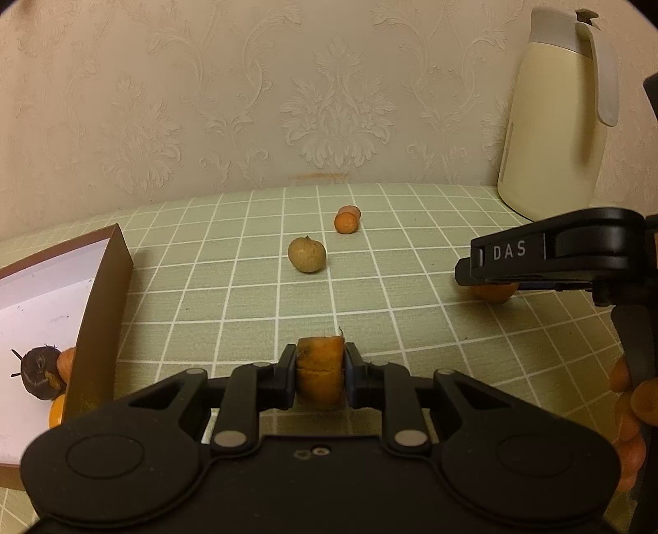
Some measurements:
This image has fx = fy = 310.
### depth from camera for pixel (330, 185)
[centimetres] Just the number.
35.2

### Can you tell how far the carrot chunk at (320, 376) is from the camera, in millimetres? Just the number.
121

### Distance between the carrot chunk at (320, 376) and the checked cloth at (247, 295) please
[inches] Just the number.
4.3

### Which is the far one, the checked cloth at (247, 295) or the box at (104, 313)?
checked cloth

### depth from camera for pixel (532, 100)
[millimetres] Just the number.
229

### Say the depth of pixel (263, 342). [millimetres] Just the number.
182

